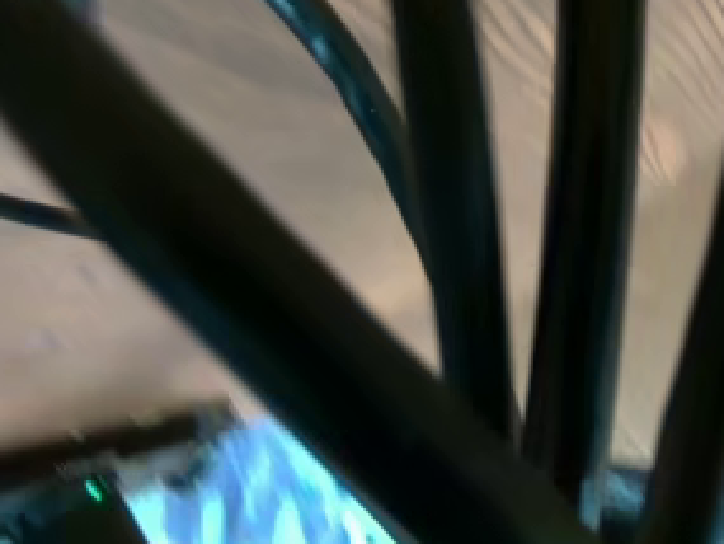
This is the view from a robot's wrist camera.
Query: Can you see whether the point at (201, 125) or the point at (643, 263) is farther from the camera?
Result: the point at (643, 263)
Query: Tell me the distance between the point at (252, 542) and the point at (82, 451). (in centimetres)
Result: 69.8 centimeters
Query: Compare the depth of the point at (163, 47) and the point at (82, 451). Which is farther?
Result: the point at (82, 451)
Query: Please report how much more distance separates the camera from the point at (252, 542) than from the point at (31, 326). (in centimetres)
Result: 78.0 centimeters
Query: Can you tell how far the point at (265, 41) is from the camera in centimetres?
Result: 30.2 centimeters
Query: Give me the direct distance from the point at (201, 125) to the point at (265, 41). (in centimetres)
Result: 4.5 centimeters
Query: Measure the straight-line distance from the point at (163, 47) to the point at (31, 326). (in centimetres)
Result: 16.4 centimeters
